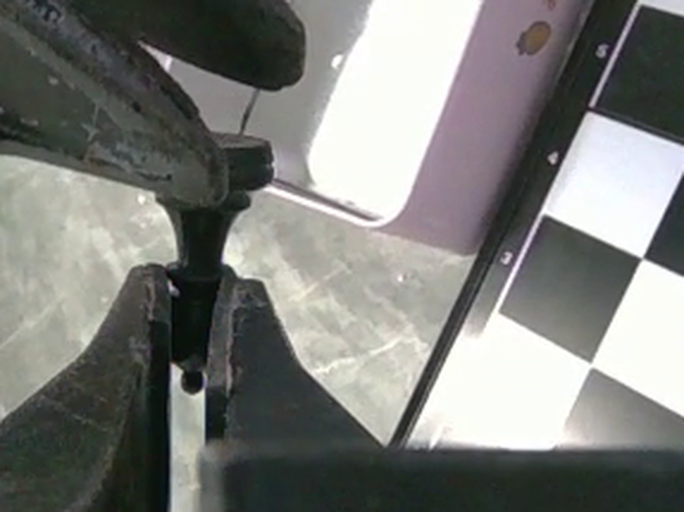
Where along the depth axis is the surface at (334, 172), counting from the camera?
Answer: 36.5 cm.
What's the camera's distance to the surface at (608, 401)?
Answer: 28.3 cm.
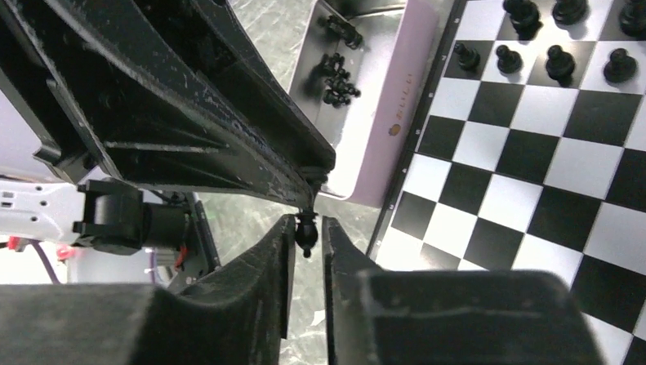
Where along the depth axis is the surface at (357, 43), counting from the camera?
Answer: 36.9 cm.
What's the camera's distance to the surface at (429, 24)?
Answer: 30.3 cm.
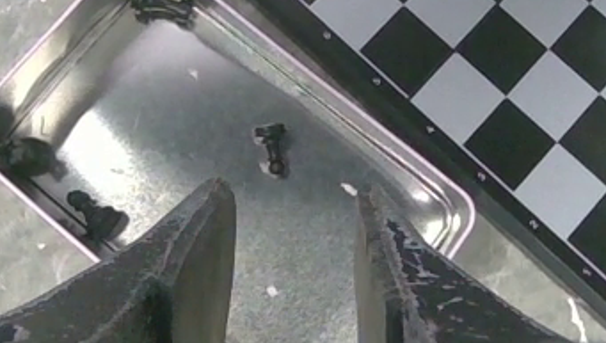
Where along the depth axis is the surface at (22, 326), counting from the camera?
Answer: 8.0 cm.
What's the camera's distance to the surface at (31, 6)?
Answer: 37.4 cm.
